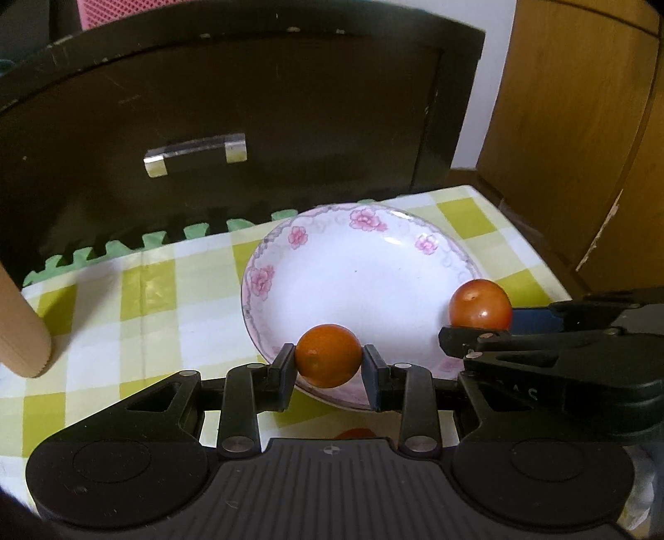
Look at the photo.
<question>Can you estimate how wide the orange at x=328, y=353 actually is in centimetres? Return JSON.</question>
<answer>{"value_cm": 3.2}</answer>
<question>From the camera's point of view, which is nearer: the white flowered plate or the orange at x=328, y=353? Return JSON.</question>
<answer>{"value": "orange"}</answer>
